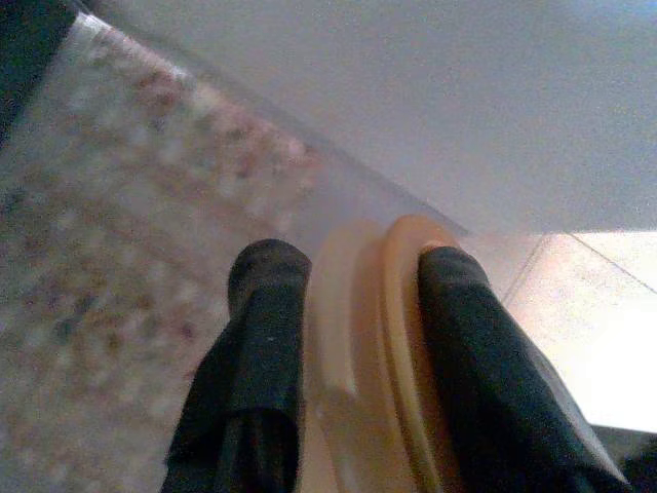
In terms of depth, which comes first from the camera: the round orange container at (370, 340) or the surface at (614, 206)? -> The round orange container at (370, 340)
